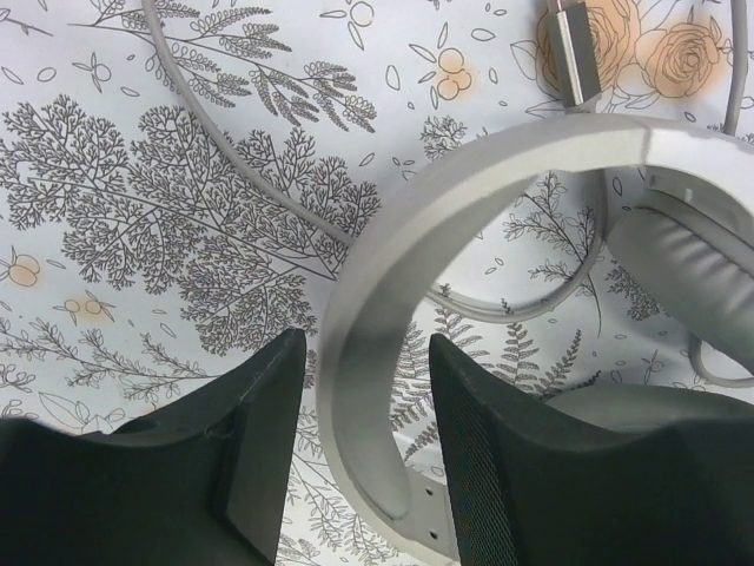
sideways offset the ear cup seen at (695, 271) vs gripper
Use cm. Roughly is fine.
right by 10 centimeters
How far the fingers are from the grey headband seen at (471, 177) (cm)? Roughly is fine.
6 centimeters
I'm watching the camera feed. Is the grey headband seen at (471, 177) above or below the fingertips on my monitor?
above
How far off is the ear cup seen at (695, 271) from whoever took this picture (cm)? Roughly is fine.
14 centimeters
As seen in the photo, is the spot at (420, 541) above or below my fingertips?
below
